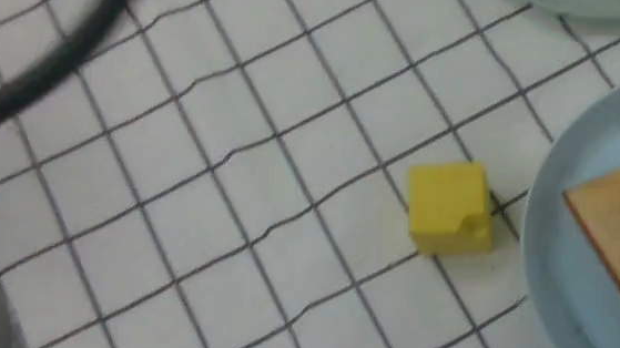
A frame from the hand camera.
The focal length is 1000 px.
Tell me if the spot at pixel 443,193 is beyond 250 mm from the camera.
yes
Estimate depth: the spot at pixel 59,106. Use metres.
0.574 m
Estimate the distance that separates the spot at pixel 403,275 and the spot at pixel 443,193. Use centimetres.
5.0 cm
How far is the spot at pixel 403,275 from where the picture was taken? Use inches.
18.9 in
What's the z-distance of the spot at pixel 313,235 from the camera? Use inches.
19.8 in
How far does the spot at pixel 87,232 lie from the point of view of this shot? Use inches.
21.2 in
